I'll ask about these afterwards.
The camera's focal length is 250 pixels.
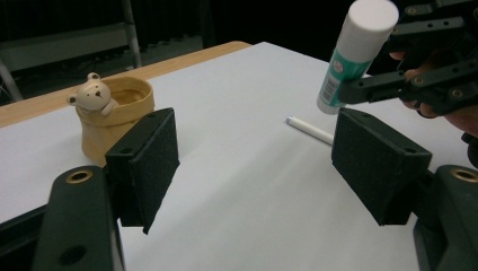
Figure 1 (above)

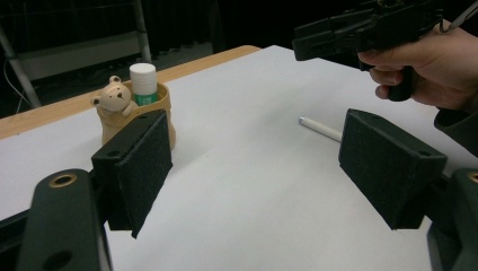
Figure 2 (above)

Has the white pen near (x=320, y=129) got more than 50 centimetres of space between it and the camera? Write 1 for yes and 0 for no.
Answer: 0
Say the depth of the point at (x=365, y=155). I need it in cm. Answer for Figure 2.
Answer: 9.3
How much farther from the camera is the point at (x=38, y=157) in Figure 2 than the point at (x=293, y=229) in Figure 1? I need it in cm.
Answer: 6.4
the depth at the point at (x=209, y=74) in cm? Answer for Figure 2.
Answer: 51.4
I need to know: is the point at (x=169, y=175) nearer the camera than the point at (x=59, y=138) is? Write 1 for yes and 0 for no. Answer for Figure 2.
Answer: 1
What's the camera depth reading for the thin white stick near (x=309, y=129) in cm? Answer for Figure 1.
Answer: 35.0
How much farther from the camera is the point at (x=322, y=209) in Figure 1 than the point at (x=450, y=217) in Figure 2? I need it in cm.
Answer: 18.3
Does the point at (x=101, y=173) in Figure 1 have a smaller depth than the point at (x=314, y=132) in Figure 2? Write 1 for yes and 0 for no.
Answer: 1
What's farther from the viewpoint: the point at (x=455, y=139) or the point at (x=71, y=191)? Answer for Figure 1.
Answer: point at (x=455, y=139)
